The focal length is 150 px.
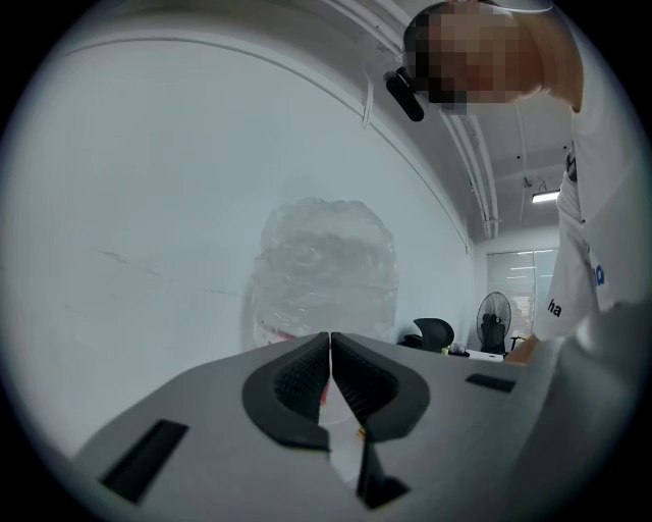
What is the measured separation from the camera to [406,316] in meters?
0.739

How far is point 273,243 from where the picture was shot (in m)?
0.187

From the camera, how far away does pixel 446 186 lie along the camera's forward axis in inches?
63.79

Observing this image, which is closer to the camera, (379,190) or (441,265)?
(379,190)

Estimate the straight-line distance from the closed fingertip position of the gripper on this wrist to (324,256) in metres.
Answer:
0.087

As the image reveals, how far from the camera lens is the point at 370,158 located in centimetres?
65.1

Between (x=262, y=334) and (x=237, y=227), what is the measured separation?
25.7cm

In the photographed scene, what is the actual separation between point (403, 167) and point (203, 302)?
119.4cm

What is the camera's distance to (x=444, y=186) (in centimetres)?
154.5

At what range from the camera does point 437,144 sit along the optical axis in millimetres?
1392

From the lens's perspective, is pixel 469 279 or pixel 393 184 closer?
pixel 393 184

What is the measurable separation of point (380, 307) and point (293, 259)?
0.411 ft

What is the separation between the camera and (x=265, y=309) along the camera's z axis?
0.183 meters

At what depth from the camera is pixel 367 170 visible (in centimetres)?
62.4

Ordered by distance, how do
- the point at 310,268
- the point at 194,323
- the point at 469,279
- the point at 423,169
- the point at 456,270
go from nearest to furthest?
1. the point at 310,268
2. the point at 194,323
3. the point at 423,169
4. the point at 456,270
5. the point at 469,279

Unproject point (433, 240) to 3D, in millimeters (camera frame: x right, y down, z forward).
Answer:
(813, -146, 1043)

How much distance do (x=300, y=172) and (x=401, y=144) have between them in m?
0.975

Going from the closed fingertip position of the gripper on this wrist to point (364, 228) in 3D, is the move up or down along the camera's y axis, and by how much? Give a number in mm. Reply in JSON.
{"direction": "up", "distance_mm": 93}

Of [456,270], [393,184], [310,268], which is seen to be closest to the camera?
[310,268]

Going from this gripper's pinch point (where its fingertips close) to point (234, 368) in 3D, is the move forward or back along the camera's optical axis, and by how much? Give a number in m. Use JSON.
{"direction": "back", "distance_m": 0.052}

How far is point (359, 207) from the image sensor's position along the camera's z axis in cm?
20.1

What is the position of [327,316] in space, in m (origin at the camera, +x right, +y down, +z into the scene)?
(0.000, 0.067, 0.173)

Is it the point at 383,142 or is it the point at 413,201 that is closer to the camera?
the point at 383,142

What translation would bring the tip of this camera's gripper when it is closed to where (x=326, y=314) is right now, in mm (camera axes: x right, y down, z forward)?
(-9, 11, 63)

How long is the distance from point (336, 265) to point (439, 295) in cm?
129.8

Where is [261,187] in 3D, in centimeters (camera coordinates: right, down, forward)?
(-17.6, -19.1, 36.6)

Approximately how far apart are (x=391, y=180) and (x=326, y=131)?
43.0 cm
